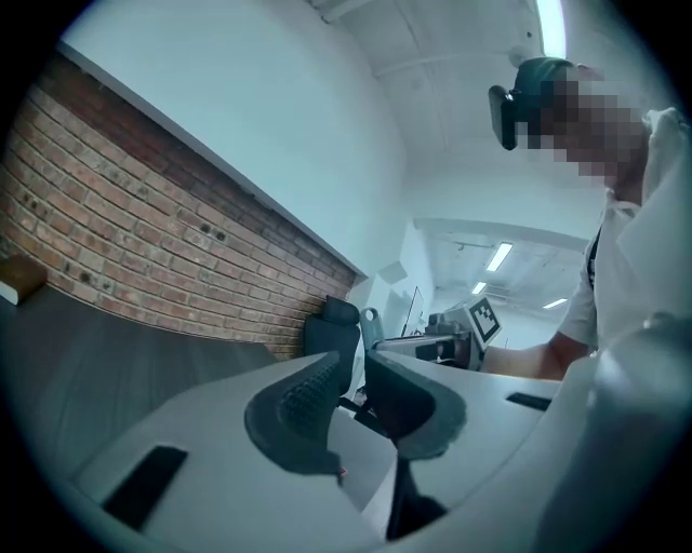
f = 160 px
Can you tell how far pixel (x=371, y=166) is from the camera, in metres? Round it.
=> 1.13 m
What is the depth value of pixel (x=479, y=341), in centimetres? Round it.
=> 16 cm
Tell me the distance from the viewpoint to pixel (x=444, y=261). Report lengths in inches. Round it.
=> 151 in
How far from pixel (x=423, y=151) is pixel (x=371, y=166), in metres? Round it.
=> 1.08 m
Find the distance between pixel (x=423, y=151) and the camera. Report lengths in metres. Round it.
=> 1.59 m
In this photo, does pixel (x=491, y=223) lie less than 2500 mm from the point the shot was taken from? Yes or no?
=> yes
